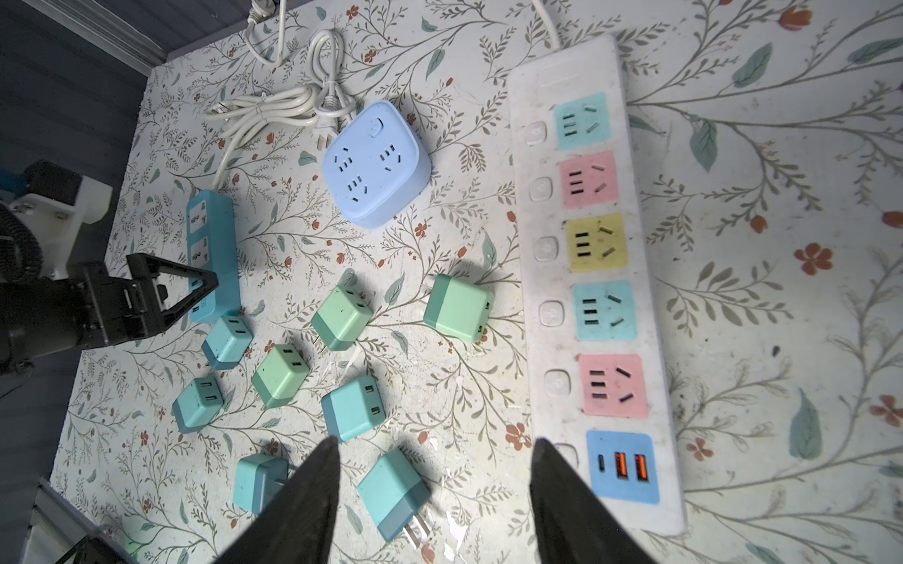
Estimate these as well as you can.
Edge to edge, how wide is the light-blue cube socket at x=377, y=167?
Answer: ~9.8 cm
